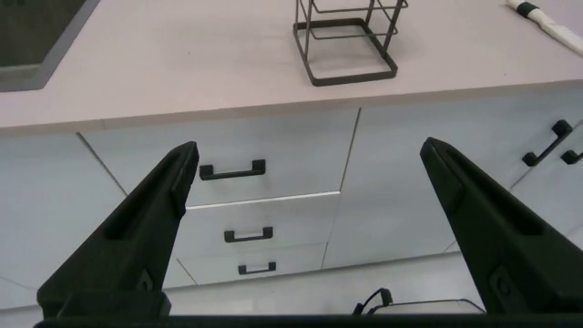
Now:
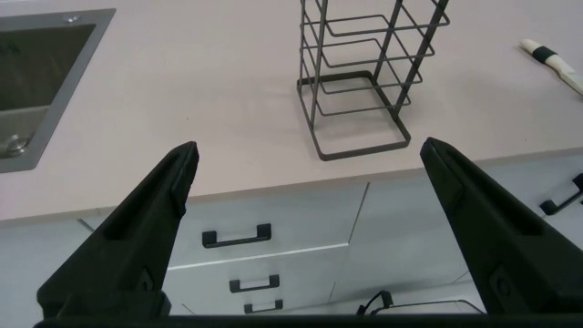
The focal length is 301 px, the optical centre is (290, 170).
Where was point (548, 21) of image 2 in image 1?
out of view
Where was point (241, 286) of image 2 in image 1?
[236, 236]
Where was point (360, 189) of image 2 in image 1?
[351, 117]
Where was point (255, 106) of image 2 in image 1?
[253, 45]
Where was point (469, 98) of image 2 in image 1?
[455, 43]
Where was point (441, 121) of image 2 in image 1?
[427, 59]
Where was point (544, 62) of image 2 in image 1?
[527, 16]
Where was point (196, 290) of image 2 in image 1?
[192, 240]
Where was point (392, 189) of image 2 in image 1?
[380, 123]
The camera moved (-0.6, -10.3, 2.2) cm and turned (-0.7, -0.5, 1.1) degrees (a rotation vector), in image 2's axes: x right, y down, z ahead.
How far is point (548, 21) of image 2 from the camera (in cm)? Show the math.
In image 1: out of view, so can't triangulate
Depth ≈ 58.4 cm
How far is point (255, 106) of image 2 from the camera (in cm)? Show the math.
In image 1: (253, 45)
Lens distortion: small
With the camera's turn undone = (253, 45) rotated by (0.7, 0.5, -1.1) degrees = (253, 42)
Disparity in y = 42 - 106 = -64 px
Pixels from centre = 42 - 170 = -128 px
Depth = (focal length · move down - pixels from centre · move ahead) / disparity = (301 · (-10.3) - (-128) · 2.2) / (-64) = (-3100.3 - (-281.6)) / (-64) = -2818.7 / (-64) = 44.0 cm
